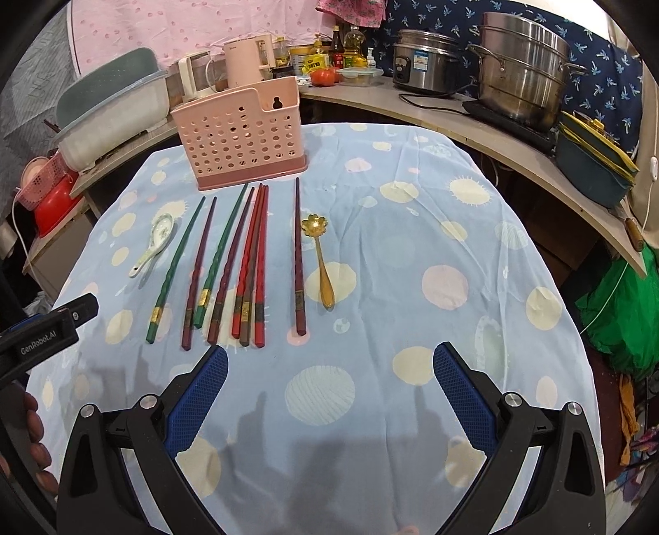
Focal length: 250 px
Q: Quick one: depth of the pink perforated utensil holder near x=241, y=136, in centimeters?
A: It's about 30.3 cm away.
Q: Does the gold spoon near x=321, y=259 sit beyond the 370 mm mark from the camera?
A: no
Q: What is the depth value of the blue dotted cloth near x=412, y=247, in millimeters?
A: Depth: 250 mm.
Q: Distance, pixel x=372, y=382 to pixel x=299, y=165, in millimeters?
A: It's about 318 mm.
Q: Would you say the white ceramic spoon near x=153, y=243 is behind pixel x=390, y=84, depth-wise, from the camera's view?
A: no
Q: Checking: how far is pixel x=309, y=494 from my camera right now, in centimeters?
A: It's about 12.1 cm away.
